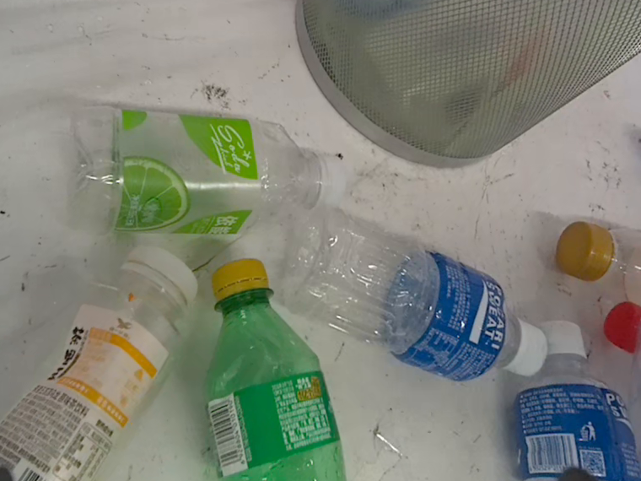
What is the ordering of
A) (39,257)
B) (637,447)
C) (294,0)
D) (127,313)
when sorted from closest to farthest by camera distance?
(127,313) < (39,257) < (637,447) < (294,0)

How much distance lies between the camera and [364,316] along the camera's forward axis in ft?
1.211

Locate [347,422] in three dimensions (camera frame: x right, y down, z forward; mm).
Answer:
(14, 96, 344)

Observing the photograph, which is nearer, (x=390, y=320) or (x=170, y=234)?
(x=170, y=234)

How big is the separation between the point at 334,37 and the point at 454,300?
192 mm

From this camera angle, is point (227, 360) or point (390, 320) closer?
point (227, 360)

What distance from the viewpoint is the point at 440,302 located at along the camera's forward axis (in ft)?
1.076

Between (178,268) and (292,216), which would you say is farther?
(292,216)

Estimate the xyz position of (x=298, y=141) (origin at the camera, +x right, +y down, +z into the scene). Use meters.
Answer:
(-0.017, -0.068, 0.403)

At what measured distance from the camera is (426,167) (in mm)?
447

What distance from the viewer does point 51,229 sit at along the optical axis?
311 mm

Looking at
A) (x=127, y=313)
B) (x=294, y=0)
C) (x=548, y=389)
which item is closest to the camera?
(x=127, y=313)

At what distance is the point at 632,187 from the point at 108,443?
502 mm

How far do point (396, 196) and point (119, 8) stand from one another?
23.5 centimetres

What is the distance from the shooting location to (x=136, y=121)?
29.1 centimetres

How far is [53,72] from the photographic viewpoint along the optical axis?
344 millimetres

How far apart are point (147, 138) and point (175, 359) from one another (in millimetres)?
113

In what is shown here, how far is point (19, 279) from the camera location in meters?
0.296

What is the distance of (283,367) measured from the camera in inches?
10.94

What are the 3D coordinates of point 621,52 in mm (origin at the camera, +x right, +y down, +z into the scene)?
(170, -101, 323)

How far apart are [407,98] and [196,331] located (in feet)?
0.659

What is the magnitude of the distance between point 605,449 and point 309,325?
175mm

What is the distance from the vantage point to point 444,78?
1.190 ft
